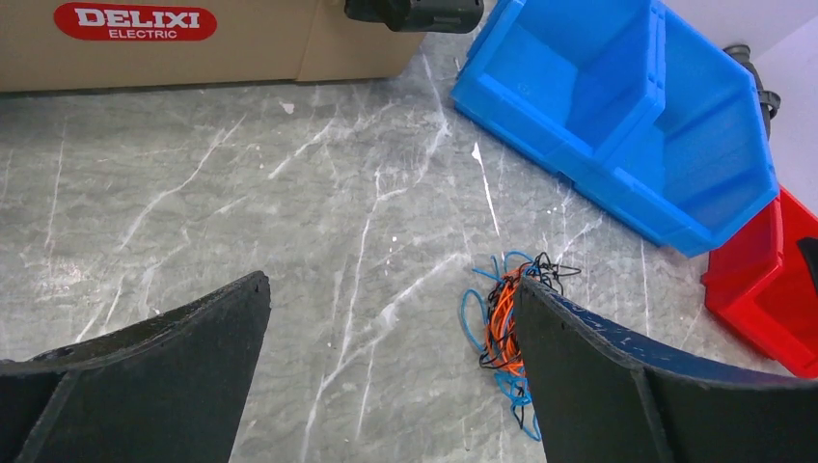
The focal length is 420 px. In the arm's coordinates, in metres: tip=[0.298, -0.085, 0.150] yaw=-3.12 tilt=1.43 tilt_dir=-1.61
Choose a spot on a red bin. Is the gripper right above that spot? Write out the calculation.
Red bin: pixel (759, 280)
Spot straight below the gripper: (307, 364)
Gap right in the picture ≈ 0.408 m
Gap up in the picture ≈ 0.106 m
Picture right, in the arm's axes = (cos(yaw), sin(yaw)) = (cos(-3.12), sin(-3.12)) = (-1.000, -0.022)
Picture up, in the arm's axes = (-sin(yaw), cos(yaw)) = (0.022, -1.000)
Move = gap right × picture right + gap up × picture up = 0.408 × (-1.000, -0.022) + 0.106 × (0.022, -1.000) = (-0.406, -0.115) m
Goal = tip + move = (0.298, -0.085) + (-0.406, -0.115) = (-0.108, -0.200) m
Distance to move = √((-0.406)² + (-0.115)²) = 0.422 m
Lined up (within 0.02 m)? 0.422 ≥ 0.02, so no
